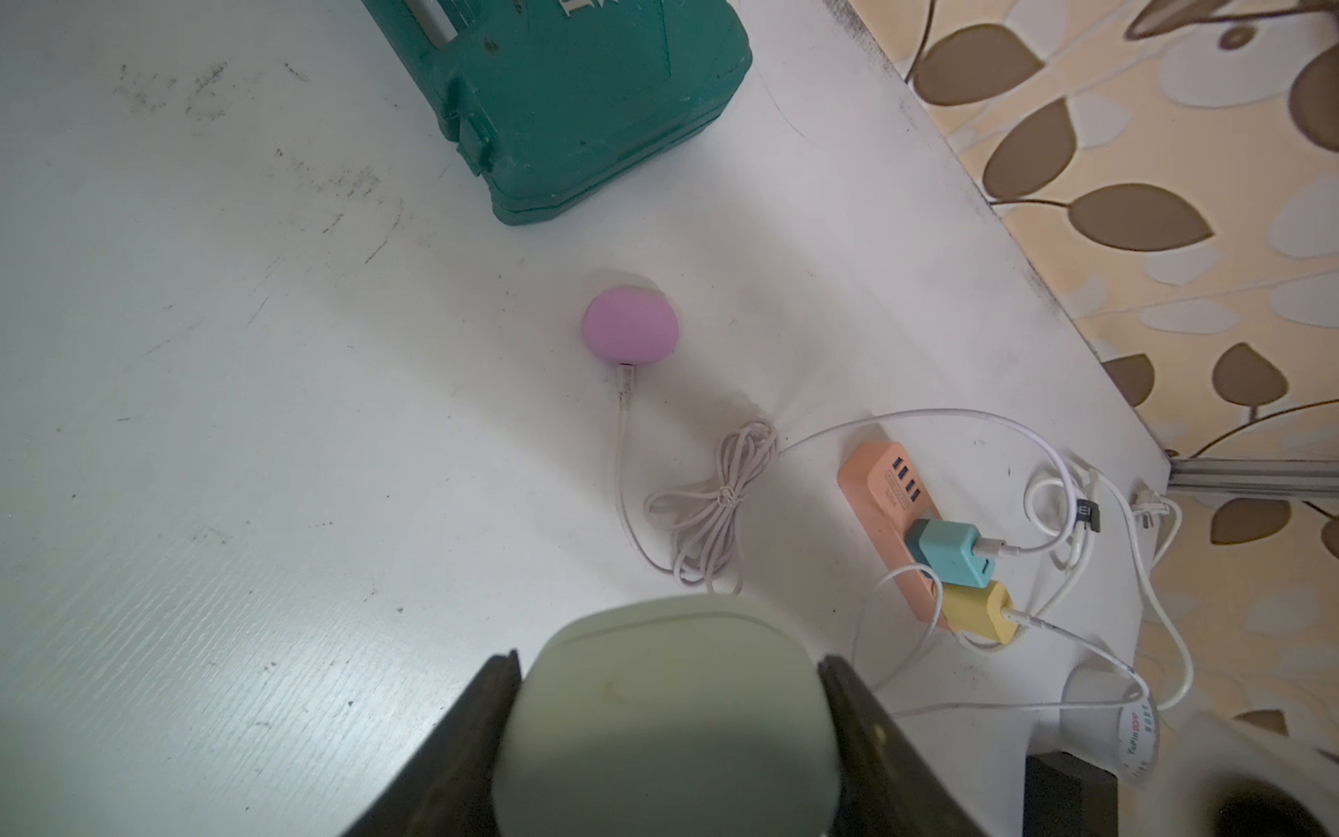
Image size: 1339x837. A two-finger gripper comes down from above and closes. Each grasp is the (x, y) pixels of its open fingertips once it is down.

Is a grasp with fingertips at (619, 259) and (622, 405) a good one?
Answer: Yes

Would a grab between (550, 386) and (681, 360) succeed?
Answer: No

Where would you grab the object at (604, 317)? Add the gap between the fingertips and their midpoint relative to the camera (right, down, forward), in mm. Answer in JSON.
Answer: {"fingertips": [[621, 280], [626, 384]], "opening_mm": 63, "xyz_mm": [-28, -51, 299]}

